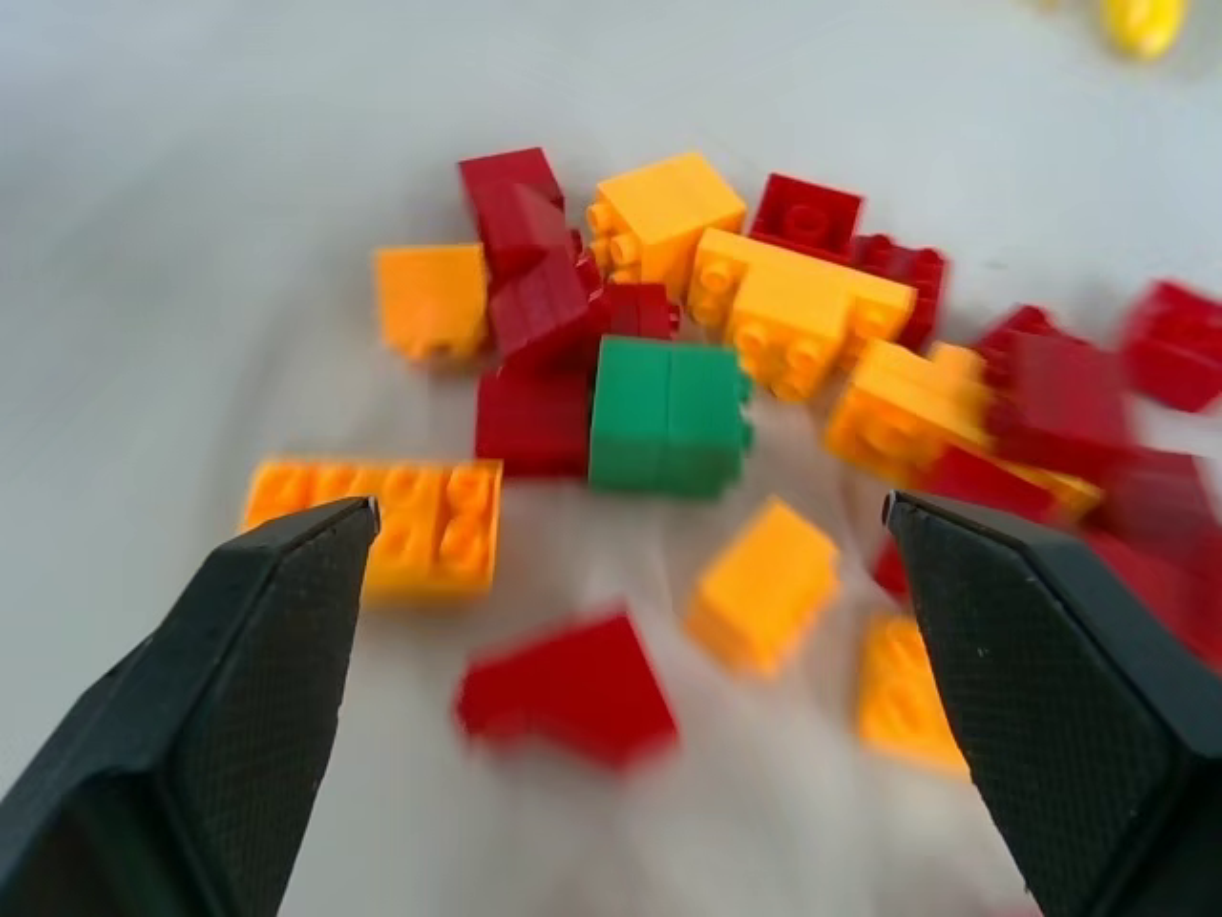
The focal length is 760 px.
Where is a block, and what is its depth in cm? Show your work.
Position in the image: (760, 593)
Opposite edges: (713, 656), (812, 526)
Span in the image = √((812 − 713)² + (656 − 526)²) = 163 px
Real span ≈ 3.7 cm
Distance = focal length × real span / span in the image = 760 × 3.7 / 163 = 17.3 cm
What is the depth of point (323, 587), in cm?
8.4
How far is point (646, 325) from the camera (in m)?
0.209
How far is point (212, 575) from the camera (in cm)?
7.2
